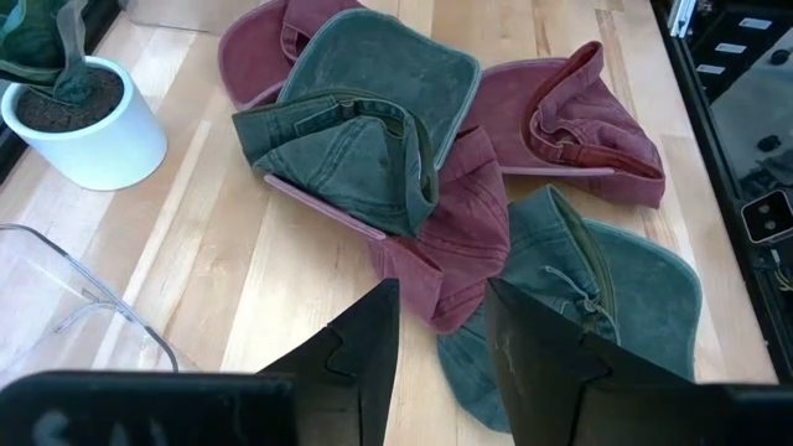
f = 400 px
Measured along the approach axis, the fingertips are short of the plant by one hundred seventy-nine millimetres.
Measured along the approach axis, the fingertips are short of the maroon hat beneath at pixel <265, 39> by four hundred six millimetres.
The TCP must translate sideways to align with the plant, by two hundred thirty-five millimetres left.
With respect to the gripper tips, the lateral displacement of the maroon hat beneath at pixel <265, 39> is one hundred sixty-five millimetres left.
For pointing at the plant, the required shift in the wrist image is up.
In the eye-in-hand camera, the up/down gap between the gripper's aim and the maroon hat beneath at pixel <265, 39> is one hundred two millimetres up.
